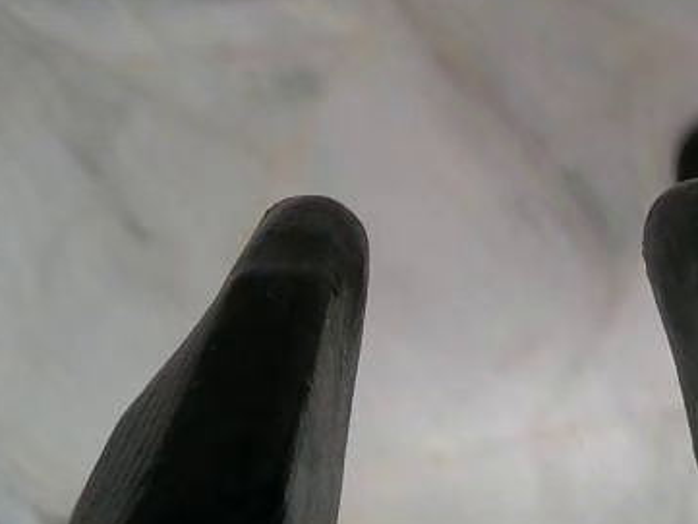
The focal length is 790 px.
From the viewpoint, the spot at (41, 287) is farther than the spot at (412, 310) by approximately 5.4 inches.
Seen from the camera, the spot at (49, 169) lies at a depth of 30.7 inches.
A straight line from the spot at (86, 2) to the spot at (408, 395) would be 18.1 inches long.
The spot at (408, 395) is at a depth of 27.3 inches.
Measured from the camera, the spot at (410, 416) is 27.4 inches away.
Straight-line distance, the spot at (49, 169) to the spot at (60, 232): 2.4 inches.
